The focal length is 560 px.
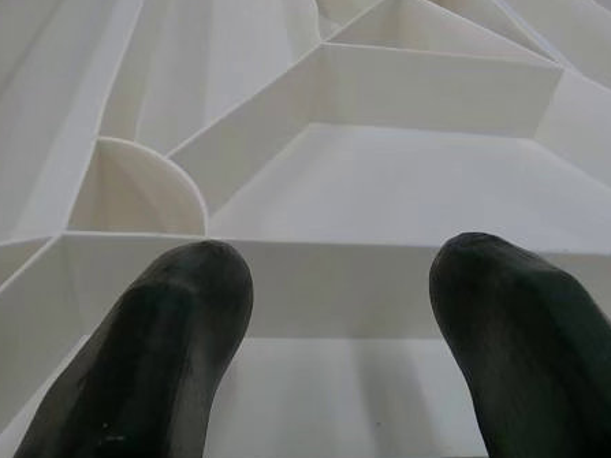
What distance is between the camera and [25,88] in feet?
0.68

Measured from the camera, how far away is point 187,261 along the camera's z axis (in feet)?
0.28

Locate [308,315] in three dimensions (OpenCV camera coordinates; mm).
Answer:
(1, 20, 133)

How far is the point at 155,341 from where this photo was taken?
6.5 cm

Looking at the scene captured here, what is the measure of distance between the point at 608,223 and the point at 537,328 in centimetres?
15.3

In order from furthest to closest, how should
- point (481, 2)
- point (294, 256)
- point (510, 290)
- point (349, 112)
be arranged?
point (481, 2) → point (349, 112) → point (294, 256) → point (510, 290)

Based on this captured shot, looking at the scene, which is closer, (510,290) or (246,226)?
(510,290)

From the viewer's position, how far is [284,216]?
174 mm

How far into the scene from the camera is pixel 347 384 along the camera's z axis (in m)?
0.13

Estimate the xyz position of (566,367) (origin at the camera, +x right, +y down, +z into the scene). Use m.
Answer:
(0.030, 0.016, 0.064)

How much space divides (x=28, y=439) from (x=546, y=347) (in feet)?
0.20

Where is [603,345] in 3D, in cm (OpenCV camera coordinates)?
(3.4, 1.3, 6.4)

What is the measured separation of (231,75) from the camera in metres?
0.25

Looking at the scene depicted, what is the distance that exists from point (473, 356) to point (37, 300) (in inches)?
3.20

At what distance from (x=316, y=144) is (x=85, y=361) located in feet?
0.52

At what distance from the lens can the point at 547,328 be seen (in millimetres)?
68

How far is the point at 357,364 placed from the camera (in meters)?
0.14

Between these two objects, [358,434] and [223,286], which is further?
[358,434]

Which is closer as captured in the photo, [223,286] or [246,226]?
[223,286]

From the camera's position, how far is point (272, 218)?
0.567 feet

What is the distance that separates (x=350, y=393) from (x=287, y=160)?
95mm

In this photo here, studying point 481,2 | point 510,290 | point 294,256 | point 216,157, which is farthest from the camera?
point 481,2

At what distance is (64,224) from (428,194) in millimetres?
124
